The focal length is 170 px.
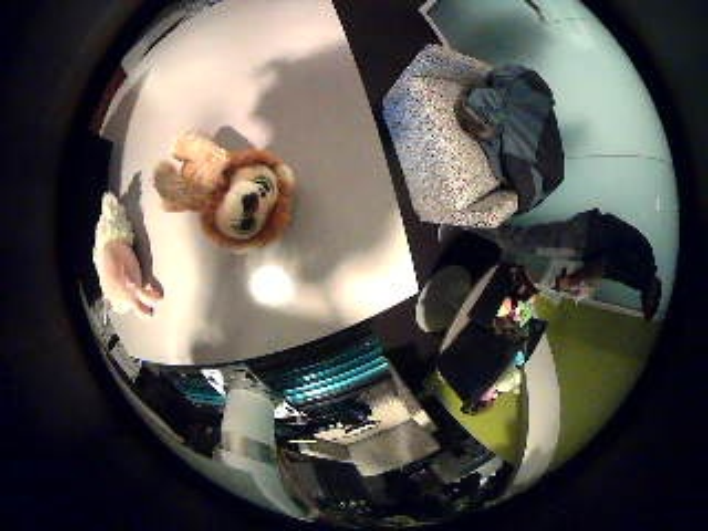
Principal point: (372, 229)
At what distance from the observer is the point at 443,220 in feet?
2.655

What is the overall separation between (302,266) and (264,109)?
189 millimetres

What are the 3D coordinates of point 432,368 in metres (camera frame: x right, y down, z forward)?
(0.593, 1.482, 1.343)

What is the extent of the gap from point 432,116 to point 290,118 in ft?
2.123

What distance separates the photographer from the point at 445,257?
49.04 inches

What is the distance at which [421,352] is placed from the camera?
126.1 centimetres

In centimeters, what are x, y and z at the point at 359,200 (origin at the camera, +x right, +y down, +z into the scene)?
(-1.9, -3.1, 19.5)

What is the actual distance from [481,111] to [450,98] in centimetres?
16.5

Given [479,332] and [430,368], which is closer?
[479,332]

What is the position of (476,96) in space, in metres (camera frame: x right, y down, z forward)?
(0.457, -0.588, 0.550)

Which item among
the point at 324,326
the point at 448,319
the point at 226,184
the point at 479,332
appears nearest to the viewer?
the point at 226,184

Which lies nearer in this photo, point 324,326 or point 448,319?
point 324,326

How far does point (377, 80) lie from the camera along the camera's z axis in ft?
3.247

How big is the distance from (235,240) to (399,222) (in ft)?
0.598

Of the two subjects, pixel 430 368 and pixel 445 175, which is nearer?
pixel 445 175

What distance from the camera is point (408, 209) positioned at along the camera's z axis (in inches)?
43.27

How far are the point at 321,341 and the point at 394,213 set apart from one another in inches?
9.06

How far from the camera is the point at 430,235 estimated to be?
117.5 centimetres

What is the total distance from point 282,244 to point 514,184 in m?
0.919

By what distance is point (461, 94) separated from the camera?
2.152 ft

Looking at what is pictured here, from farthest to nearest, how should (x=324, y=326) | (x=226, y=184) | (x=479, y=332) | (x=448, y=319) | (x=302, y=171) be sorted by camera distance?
(x=448, y=319) > (x=479, y=332) > (x=324, y=326) > (x=302, y=171) > (x=226, y=184)

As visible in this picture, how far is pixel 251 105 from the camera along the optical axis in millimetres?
136

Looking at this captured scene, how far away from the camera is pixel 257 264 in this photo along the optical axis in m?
0.157
